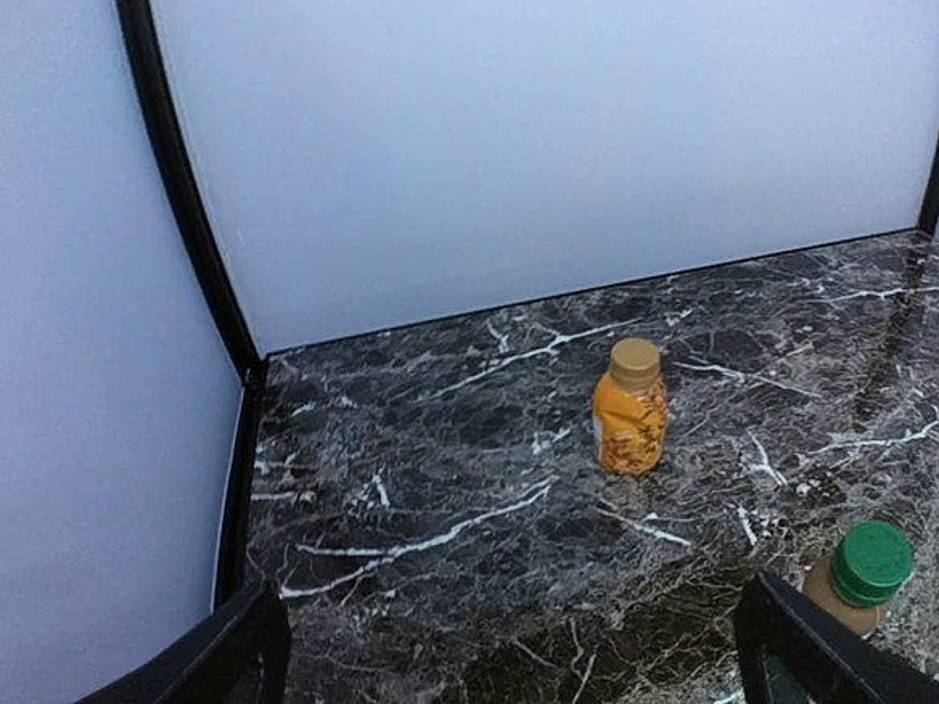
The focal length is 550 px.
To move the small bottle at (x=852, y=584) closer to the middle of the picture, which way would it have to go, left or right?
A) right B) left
B)
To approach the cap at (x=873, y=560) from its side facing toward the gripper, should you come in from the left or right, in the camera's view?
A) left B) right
A)
